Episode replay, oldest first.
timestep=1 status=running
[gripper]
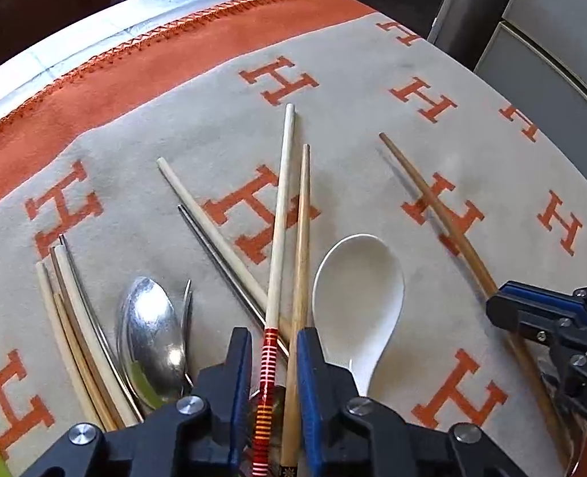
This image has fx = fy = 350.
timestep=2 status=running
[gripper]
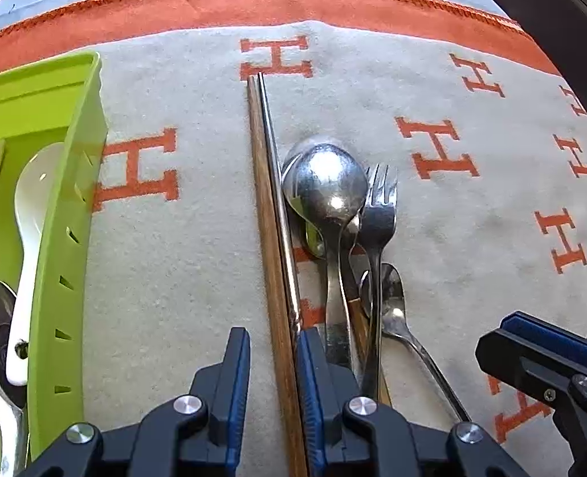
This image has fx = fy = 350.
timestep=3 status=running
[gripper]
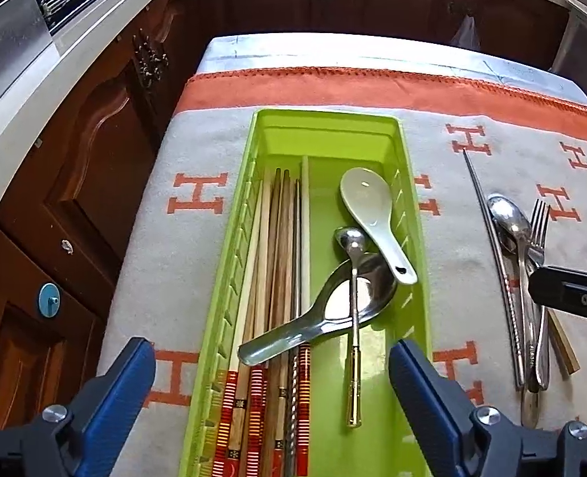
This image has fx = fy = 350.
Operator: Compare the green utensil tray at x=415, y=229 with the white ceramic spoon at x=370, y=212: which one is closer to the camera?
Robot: Closer: the green utensil tray
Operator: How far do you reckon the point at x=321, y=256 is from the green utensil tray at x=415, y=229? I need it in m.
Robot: Roughly 0.069 m.
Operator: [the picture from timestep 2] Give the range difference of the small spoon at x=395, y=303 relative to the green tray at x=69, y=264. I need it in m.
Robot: Looks like 0.030 m.
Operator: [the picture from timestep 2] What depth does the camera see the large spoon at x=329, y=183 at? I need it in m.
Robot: Maybe 0.157 m.
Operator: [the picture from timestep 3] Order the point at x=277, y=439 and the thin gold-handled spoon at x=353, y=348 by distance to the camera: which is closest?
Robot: Closer: the point at x=277, y=439
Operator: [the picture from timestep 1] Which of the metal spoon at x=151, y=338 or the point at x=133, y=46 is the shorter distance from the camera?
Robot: The metal spoon at x=151, y=338, it seems.
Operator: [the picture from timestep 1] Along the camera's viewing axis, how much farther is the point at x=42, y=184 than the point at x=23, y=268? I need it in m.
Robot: 0.025 m behind.
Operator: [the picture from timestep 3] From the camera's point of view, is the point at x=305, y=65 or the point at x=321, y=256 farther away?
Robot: I'd go with the point at x=305, y=65.
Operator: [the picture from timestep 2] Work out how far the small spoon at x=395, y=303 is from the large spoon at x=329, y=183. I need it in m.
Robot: That's roughly 0.061 m.
